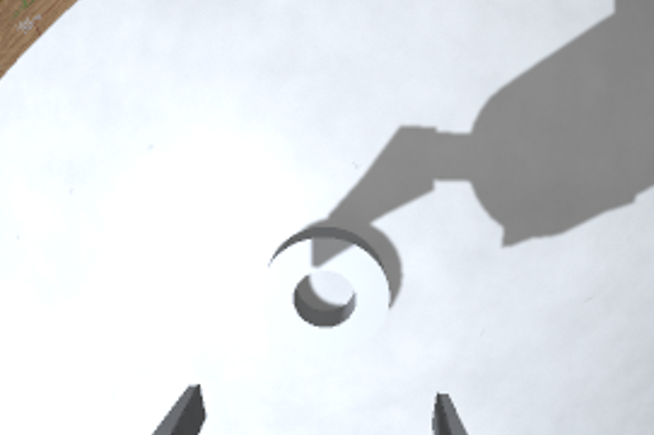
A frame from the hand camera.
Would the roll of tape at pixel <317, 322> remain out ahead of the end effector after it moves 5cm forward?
Yes.
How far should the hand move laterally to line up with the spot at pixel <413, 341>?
Right: 4.8cm.
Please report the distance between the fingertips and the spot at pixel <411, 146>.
About 13.5cm.
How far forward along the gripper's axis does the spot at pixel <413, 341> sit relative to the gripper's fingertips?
About 10.8cm.
